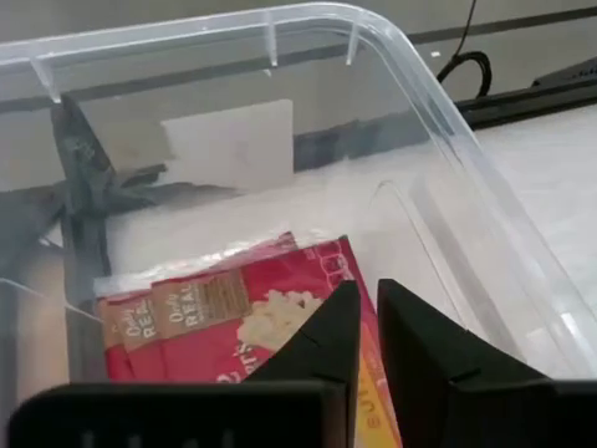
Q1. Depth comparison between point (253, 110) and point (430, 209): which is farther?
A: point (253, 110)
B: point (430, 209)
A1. A: point (253, 110)

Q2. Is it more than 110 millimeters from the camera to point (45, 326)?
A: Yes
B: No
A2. A: Yes

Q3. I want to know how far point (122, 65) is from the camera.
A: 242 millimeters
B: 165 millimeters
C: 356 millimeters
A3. B: 165 millimeters

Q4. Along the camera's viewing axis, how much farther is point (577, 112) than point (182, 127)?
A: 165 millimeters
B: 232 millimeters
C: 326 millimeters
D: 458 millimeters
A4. A: 165 millimeters

